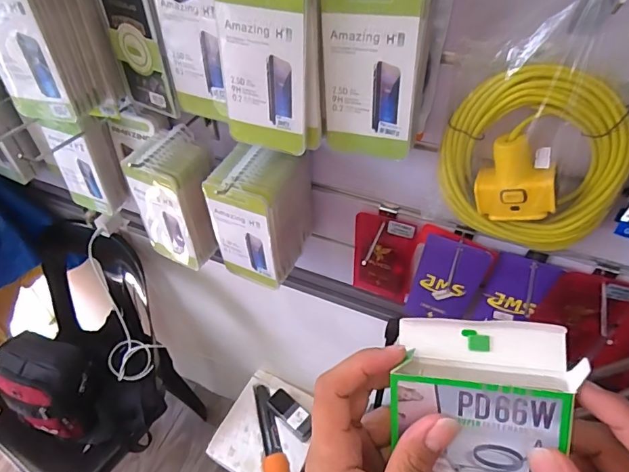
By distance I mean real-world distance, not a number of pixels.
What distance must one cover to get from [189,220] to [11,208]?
59.4 centimetres

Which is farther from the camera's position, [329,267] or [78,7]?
[329,267]

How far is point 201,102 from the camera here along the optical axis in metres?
0.623

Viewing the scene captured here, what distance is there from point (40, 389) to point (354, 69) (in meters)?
0.949

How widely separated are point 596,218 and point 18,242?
105.5 cm

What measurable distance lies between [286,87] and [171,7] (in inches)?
5.93

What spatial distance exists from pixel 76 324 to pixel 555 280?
3.806 ft

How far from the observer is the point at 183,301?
1.232m

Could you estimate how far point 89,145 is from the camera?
612 mm

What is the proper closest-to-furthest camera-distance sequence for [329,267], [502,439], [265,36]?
[502,439], [265,36], [329,267]

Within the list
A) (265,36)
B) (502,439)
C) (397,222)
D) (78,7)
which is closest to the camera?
(502,439)

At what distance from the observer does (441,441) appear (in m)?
0.237

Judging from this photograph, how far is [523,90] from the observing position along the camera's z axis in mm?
397

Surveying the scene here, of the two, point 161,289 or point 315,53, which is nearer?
point 315,53

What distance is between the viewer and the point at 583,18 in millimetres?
356

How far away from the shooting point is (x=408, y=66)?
1.311ft

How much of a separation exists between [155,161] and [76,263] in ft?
2.398

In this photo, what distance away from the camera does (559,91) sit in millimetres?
384

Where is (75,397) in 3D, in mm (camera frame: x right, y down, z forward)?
(-520, 351, 939)

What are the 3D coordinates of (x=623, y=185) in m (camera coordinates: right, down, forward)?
(0.298, -0.048, 0.434)

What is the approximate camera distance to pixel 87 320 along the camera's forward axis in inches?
47.40

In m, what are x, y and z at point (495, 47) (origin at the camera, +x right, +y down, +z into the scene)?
(0.159, -0.166, 0.396)
